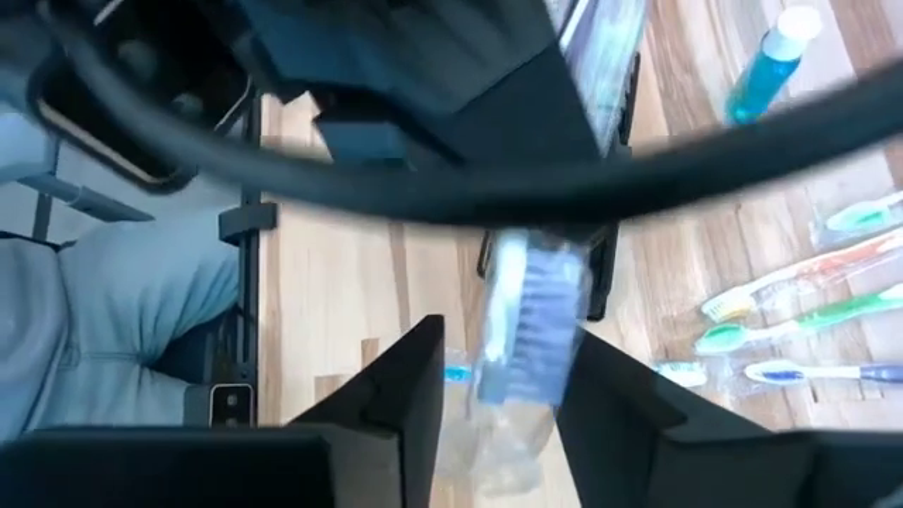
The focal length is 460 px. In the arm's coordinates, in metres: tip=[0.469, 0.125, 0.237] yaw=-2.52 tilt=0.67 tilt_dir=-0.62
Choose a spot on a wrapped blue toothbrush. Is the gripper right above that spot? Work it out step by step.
Wrapped blue toothbrush: at (529, 318)
Spot straight below the gripper: (495, 333)
Offset right in the image ≈ 0.009 m
Offset up in the image ≈ 0.002 m
Image right, in the arm's axes = (cos(yaw), sin(yaw)) = (cos(-2.52), sin(-2.52)) = (-0.813, -0.582)
Image up, in the arm's axes = (-sin(yaw), cos(yaw)) = (0.582, -0.813)
Move = offset right · image right + offset up · image up = 0.009 · (-0.813, -0.582) + 0.002 · (0.582, -0.813) = (-0.006, -0.007) m
Target = tip + move = (0.469, 0.125) + (-0.006, -0.007) = (0.463, 0.118) m
Length of the move = √((-0.006)² + (-0.007)²) = 0.009 m
Lined up (within 0.02 m)? 0.009 < 0.02, so yes
